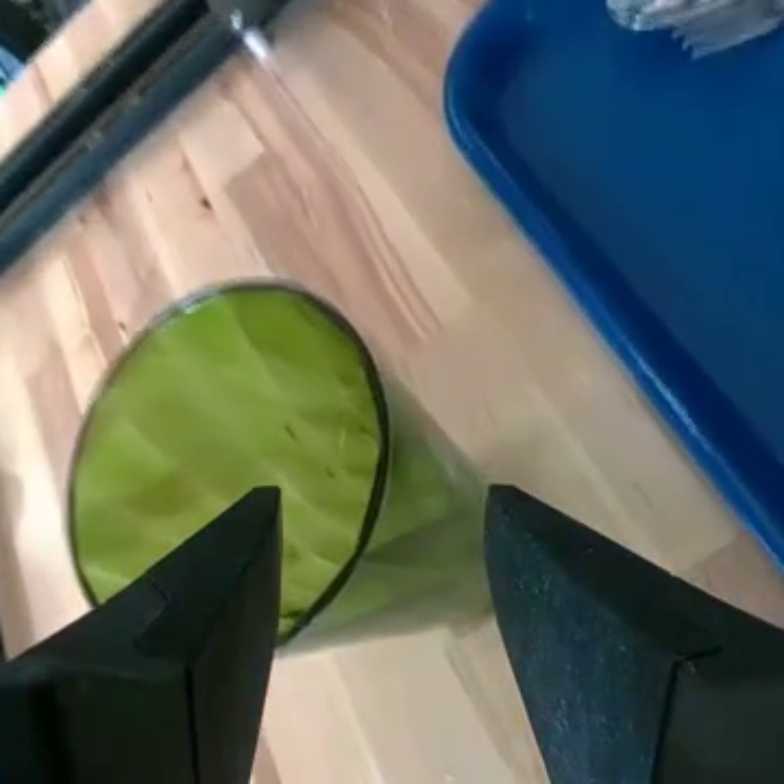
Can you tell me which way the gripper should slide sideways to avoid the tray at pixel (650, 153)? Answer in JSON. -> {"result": "left"}
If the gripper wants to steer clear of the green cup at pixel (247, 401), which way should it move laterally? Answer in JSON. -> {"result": "right"}
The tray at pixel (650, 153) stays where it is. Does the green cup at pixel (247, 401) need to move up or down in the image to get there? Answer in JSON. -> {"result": "up"}
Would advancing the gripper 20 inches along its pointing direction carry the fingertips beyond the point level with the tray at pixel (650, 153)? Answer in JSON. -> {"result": true}
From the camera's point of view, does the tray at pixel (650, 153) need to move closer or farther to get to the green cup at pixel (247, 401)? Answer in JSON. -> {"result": "closer"}
